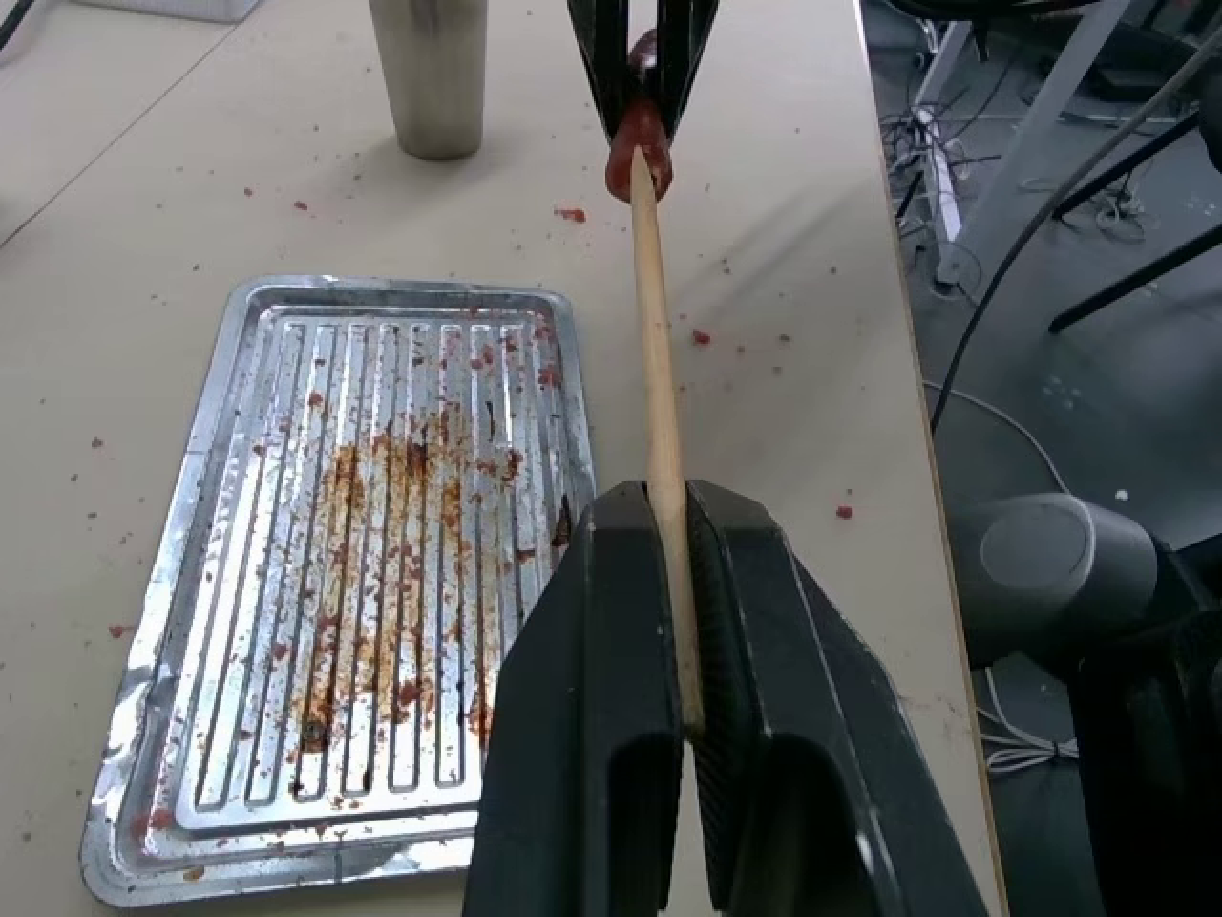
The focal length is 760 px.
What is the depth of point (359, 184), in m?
0.388
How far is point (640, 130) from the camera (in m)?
0.165
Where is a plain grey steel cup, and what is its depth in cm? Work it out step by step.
Position in the image: (430, 79)
Endpoints: (384, 80), (484, 80)
Apparent span = 484 - 384 = 100 px
Actual span ≈ 5.1 cm
Distance = focal length * actual span / apparent span = 760 * 5.1 / 100 = 38.8 cm
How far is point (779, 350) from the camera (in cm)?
32.3
